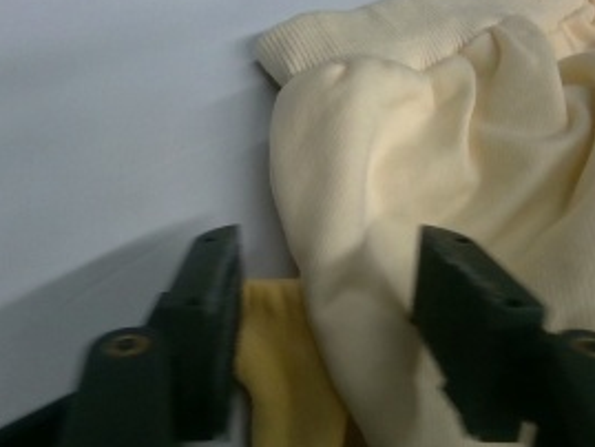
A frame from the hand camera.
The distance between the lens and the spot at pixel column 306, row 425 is 9 cm.
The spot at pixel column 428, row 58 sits 15 cm from the camera.
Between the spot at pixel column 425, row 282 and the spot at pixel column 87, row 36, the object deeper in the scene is the spot at pixel column 87, row 36.
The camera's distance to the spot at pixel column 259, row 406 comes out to 9 cm.
